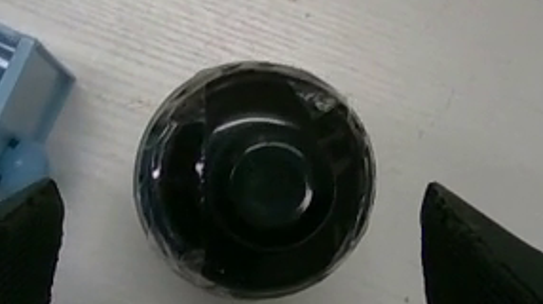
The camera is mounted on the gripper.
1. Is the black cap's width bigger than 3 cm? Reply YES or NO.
YES
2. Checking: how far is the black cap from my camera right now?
14.5 cm
